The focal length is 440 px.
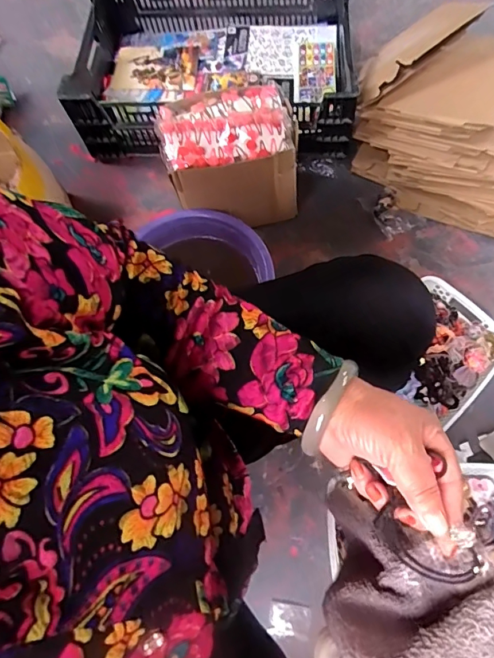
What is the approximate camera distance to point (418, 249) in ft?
2.95

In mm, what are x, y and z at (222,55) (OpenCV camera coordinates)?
(-62, -677, 1045)

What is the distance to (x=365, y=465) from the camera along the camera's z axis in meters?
0.32

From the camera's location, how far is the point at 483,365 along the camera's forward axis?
0.73 meters

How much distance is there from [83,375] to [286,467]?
604 mm

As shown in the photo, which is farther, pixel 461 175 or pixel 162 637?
pixel 461 175

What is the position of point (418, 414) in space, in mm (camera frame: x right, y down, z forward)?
(120, 59, 309)

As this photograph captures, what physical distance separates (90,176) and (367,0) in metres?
0.90

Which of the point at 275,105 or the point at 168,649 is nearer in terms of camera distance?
the point at 168,649

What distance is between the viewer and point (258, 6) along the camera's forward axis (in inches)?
39.44

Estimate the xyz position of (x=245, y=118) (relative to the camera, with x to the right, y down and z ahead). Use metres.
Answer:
(-0.002, -0.369, 0.745)

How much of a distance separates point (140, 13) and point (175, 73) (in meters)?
0.19

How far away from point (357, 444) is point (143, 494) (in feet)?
0.46

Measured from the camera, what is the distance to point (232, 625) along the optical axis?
485 millimetres

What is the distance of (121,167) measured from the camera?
1.06 metres

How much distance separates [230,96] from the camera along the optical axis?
0.78 metres

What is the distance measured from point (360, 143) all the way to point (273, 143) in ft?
1.04

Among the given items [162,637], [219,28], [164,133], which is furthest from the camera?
[219,28]

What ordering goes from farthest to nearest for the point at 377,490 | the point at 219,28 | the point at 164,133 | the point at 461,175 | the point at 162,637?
the point at 219,28, the point at 461,175, the point at 164,133, the point at 377,490, the point at 162,637

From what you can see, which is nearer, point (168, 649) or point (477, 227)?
point (168, 649)

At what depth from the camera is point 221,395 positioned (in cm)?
34.3

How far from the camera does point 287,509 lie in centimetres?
78.2

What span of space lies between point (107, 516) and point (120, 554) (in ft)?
0.07
